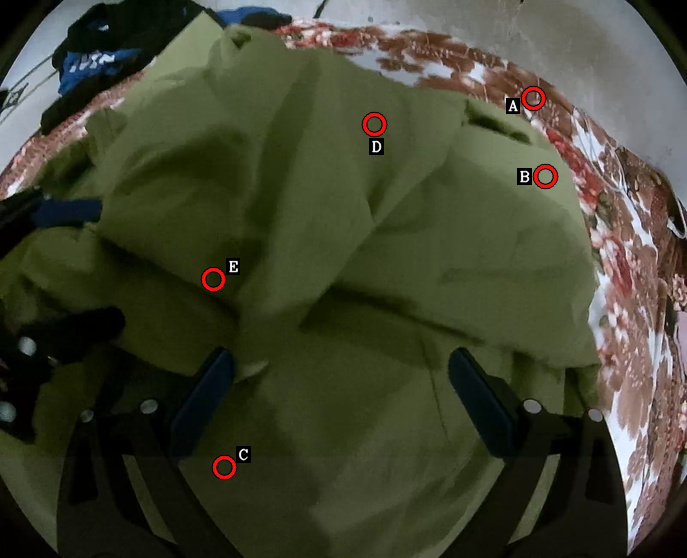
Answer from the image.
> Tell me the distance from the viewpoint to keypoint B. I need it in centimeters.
21.4 cm
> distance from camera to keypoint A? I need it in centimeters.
30.9 cm
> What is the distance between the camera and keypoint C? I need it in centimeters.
8.8 cm
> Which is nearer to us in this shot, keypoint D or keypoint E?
Keypoint E
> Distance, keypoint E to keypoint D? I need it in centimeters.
14.0 cm
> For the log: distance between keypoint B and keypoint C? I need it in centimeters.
37.0 cm
